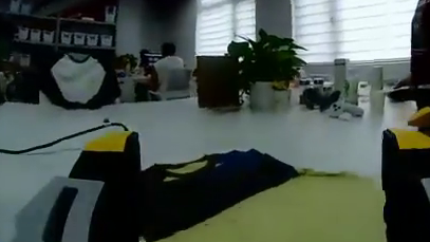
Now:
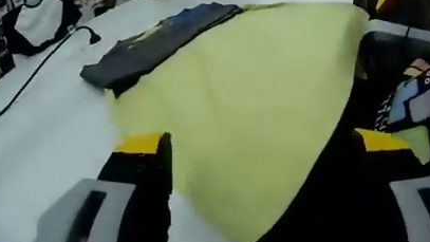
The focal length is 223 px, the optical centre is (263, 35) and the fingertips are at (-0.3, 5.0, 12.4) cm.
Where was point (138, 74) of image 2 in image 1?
[174, 226]
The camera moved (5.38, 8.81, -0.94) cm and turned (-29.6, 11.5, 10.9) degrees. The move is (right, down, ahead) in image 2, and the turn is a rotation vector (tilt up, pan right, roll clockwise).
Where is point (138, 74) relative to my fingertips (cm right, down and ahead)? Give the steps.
Match in image 1: (174, 226)
Lens distortion: too large to triangulate
Estimated depth ≈ 26.4 cm
Right of the camera ≈ -16.8 cm
Down from the camera ≈ 5.3 cm
Offset = (right, down, depth) − fingertips = (-16.8, 5.3, 26.4) − (-0.3, 5.0, 12.4) = (-16.5, 0.3, 14.0) cm
Would the fingertips close on that exact spot? no
